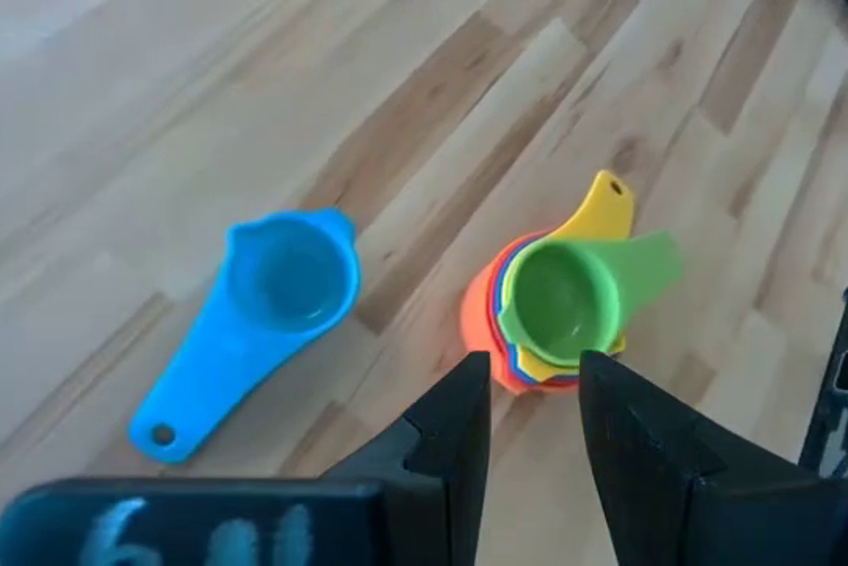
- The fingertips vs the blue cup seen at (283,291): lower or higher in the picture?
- lower
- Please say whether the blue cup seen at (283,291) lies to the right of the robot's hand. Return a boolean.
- false
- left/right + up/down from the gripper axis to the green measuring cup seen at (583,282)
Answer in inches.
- 1.5 in to the right and 1.6 in down
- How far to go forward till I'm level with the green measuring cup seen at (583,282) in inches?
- 6.8 in
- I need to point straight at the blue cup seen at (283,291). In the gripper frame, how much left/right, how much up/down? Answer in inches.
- 4.8 in to the left and 1.5 in down
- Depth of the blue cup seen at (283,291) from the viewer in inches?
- 10.5 in
